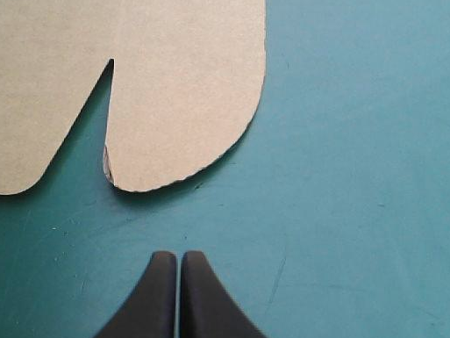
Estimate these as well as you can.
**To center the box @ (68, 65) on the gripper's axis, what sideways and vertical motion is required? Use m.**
Move the gripper 0.061 m to the left and 0.041 m up.

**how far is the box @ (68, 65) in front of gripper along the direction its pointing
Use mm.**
Close to 149 mm.

